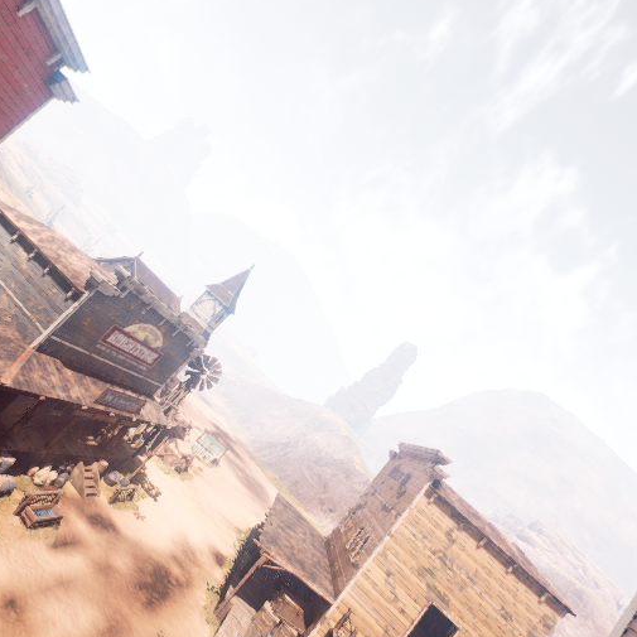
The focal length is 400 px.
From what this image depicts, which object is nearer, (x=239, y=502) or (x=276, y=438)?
(x=239, y=502)

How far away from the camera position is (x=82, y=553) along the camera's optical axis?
14.8m

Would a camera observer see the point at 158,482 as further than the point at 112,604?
Yes

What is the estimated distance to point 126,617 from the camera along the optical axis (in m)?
13.8

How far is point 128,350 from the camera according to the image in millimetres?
19878

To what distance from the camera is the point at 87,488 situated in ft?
60.1

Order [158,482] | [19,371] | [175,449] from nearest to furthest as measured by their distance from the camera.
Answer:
[19,371], [158,482], [175,449]

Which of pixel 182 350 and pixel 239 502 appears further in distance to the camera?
pixel 239 502

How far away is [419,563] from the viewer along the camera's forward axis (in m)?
19.2

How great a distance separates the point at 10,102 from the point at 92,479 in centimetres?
1629

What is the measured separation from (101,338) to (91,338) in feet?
1.74

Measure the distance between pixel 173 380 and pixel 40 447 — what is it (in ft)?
103

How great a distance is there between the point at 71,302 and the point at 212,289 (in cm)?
3370

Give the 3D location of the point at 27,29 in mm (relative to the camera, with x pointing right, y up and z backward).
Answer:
(-7545, 7432, -10101)

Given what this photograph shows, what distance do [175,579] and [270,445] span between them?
5174 centimetres

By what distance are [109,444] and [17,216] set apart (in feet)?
39.5

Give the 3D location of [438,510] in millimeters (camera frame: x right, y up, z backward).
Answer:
(5716, -9320, -19766)

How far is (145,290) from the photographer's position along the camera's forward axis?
58.5 ft

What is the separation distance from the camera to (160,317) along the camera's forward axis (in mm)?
20364

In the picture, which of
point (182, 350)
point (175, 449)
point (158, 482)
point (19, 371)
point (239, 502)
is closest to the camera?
point (19, 371)

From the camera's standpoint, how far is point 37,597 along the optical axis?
11.6 meters

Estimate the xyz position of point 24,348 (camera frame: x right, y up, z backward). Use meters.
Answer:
(-11.36, -1.19, -14.85)

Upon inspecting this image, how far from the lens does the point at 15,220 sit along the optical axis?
17.6m
